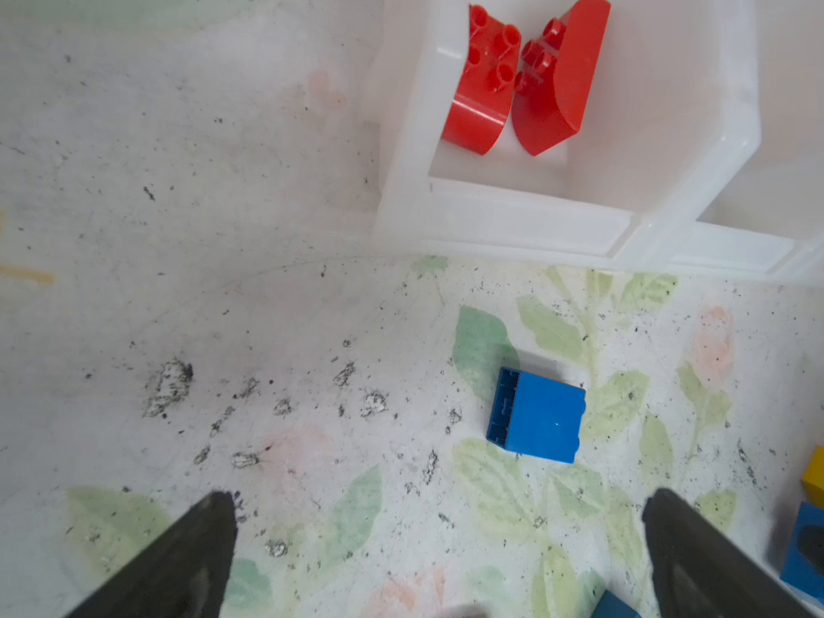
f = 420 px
In the pointing direction, the distance still to close between the jaws and the loose blue brick @ (535, 415) is 7.2 centimetres.
The left-right offset of the loose blue brick @ (535, 415) with respect to the end effector is 3.8 centimetres right.
